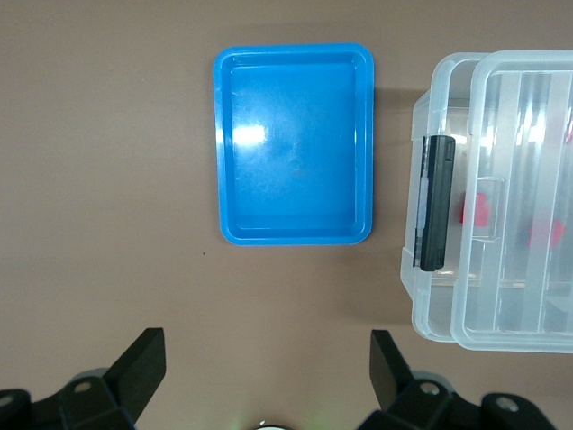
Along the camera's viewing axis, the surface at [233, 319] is 0.665m out.
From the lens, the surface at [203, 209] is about 0.636m away.
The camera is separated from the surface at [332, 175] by 0.620m.
